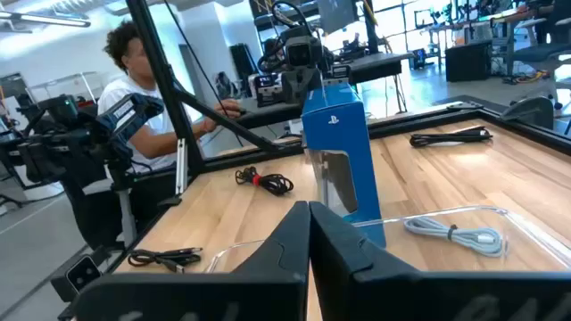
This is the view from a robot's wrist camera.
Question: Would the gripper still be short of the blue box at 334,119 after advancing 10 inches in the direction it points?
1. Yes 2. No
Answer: 2

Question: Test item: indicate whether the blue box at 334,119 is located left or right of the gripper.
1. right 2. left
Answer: 1

